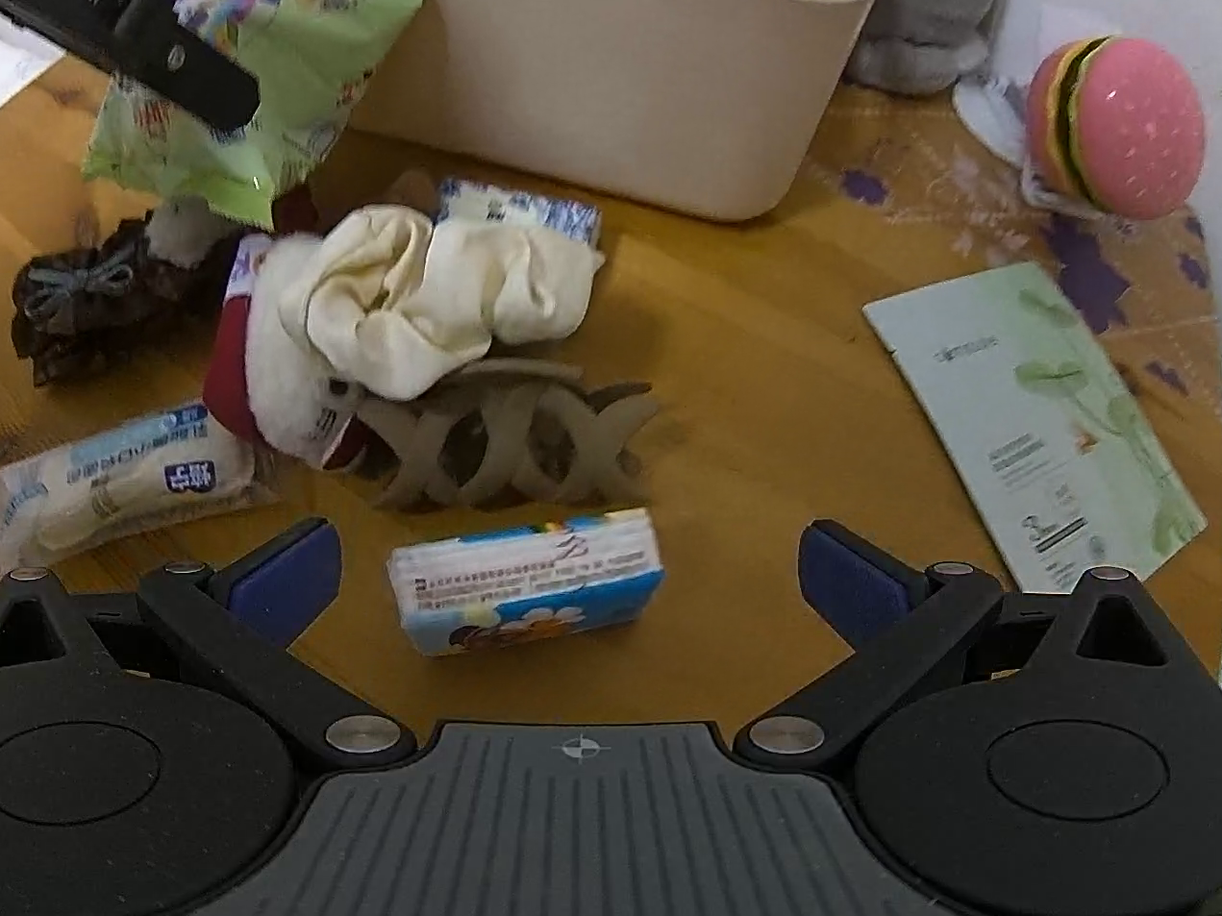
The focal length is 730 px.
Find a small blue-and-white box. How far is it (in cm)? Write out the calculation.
Location: (527, 583)
Edges: (397, 605), (660, 560)
Size in the image = √((660 - 397)² + (605 - 560)²) = 267 px
True size ≈ 6.5 cm
Distance from the camera = focal length × true size / size in the image = 730 × 6.5 / 267 = 17.8 cm
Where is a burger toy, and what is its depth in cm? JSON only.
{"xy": [1112, 128], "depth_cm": 24.3}
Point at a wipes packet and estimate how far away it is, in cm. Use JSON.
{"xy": [112, 492], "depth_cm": 18.8}
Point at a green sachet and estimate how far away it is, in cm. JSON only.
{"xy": [1037, 414], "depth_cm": 25.0}
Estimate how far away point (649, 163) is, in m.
0.265
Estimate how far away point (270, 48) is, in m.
0.190
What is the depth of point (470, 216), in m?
0.255
